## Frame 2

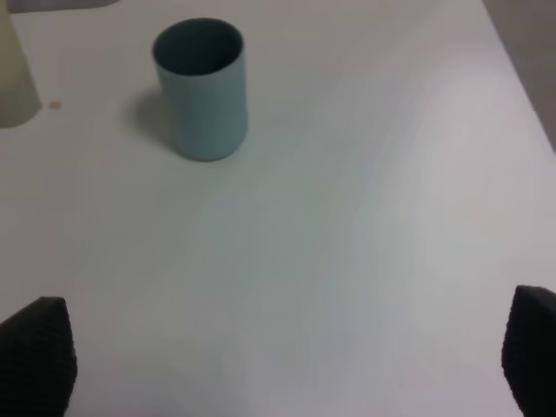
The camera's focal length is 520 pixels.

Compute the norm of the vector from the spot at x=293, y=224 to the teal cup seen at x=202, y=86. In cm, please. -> 12.5 centimeters
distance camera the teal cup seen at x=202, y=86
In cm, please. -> 38.1 centimeters
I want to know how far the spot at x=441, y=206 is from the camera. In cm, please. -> 41.9 centimeters
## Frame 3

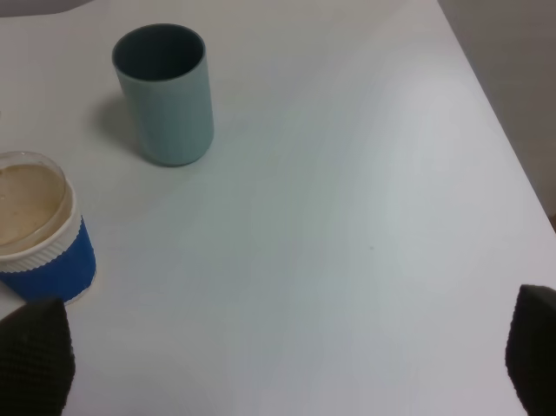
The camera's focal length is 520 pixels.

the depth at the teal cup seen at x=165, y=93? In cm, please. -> 37.7 centimeters
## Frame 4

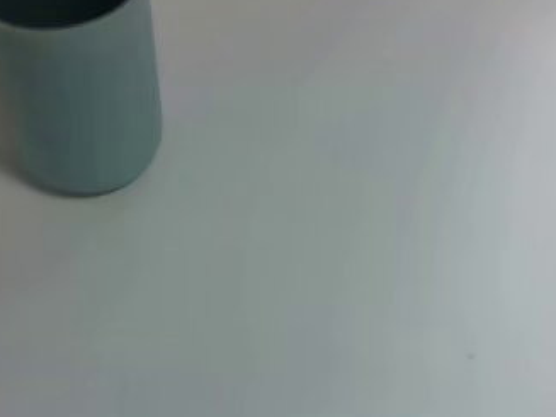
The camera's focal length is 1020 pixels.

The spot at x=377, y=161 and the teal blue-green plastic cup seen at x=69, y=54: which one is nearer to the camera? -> the teal blue-green plastic cup seen at x=69, y=54
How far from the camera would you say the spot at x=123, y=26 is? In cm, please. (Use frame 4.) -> 39.1 centimeters
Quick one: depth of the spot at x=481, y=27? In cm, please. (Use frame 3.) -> 71.9 centimeters
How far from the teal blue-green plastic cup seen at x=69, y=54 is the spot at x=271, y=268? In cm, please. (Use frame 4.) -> 11.9 centimeters
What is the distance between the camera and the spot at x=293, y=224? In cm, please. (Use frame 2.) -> 41.2 centimeters
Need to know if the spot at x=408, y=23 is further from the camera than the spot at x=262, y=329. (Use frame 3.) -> yep
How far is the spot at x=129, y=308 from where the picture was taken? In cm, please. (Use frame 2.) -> 37.0 centimeters
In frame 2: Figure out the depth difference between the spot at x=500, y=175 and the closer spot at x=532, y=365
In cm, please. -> 32.7 centimeters
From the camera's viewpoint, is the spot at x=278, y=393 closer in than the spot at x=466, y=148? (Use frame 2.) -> yep
